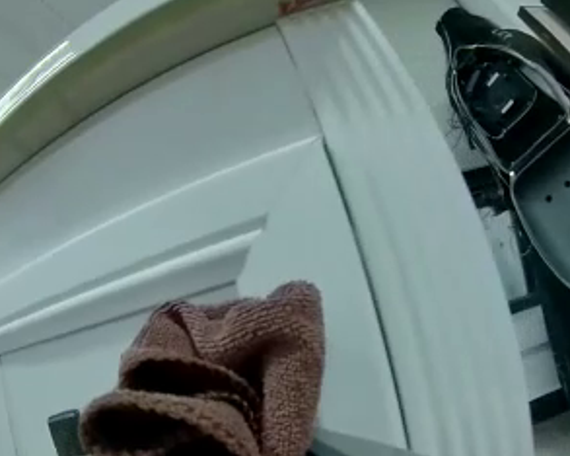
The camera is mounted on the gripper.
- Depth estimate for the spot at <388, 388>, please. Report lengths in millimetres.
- Its depth is about 100 millimetres.
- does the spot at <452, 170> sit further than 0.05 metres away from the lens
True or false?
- true
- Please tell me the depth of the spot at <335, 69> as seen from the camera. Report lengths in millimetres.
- Close to 147 millimetres.
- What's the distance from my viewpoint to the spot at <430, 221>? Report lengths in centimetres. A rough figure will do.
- 12 centimetres.
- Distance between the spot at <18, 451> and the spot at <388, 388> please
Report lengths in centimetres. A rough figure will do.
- Just about 25 centimetres.
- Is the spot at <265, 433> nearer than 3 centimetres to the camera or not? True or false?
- false
